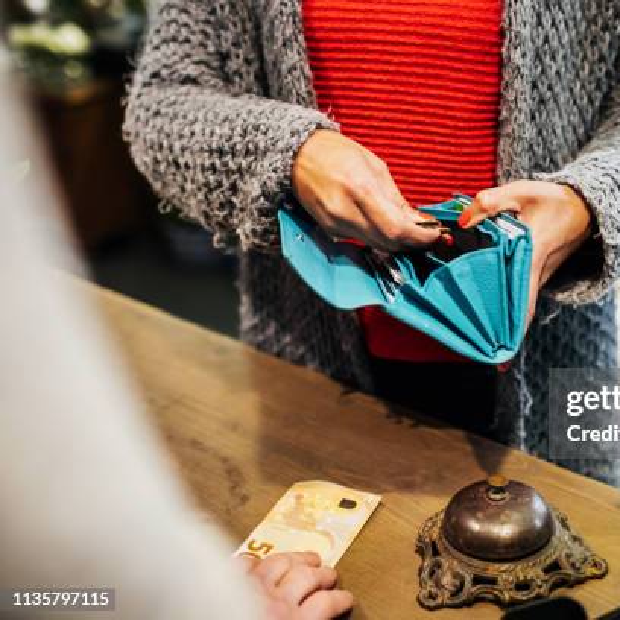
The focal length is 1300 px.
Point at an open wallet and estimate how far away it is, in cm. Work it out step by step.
Pixel: (427, 277)
Edges: (281, 249), (528, 298)
Span in pixels = √((528 - 281)² + (298 - 249)²) = 252 px
Physical span ≈ 17.9 cm
Distance from the camera = focal length · physical span / span in pixels = 1300 · 17.9 / 252 = 92.3 cm
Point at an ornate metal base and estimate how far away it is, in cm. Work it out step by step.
Pixel: (500, 576)
Edges: (420, 575), (605, 563)
Span in pixels = √((605 - 420)² + (575 - 563)²) = 185 px
Physical span ≈ 12.8 cm
Distance from the camera = focal length · physical span / span in pixels = 1300 · 12.8 / 185 = 89.9 cm
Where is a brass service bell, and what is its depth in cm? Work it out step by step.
Pixel: (499, 547)
Edges: (417, 552), (602, 558)
Span in pixels = √((602 - 417)² + (558 - 552)²) = 185 px
Physical span ≈ 12.9 cm
Distance from the camera = focal length · physical span / span in pixels = 1300 · 12.9 / 185 = 90.6 cm
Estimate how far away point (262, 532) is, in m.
0.962
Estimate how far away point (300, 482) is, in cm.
101.9
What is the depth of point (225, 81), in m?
1.098
